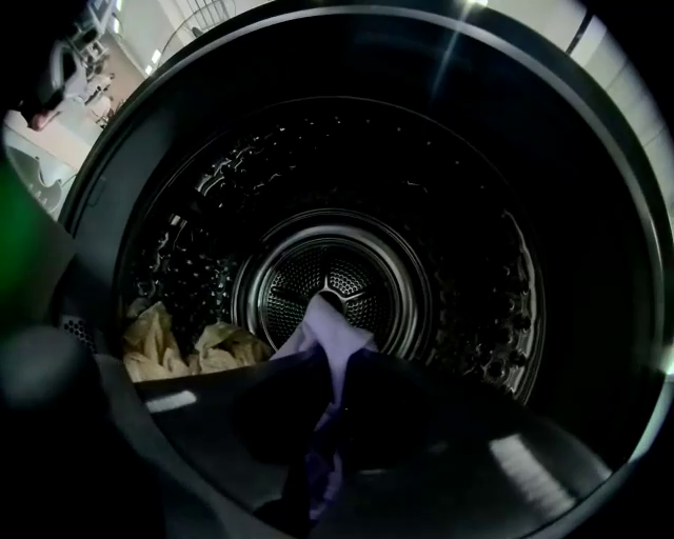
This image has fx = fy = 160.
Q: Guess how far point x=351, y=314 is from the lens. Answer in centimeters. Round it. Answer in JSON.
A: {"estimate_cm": 47}
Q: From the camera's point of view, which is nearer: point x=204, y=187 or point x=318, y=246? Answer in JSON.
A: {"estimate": "point x=204, y=187"}
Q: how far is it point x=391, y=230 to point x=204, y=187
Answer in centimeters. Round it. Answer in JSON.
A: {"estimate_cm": 49}
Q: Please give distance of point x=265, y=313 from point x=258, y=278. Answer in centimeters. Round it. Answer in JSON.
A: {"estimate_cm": 12}
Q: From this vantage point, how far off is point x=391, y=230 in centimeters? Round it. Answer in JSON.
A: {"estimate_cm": 48}
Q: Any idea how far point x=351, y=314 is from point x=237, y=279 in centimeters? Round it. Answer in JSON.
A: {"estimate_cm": 38}
